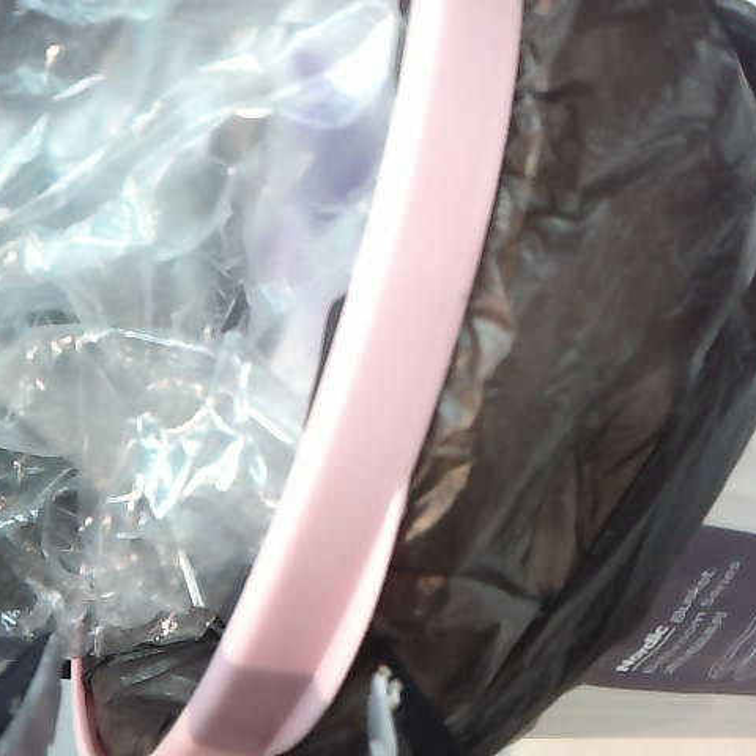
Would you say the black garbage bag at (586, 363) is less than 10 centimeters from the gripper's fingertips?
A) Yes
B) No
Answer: A
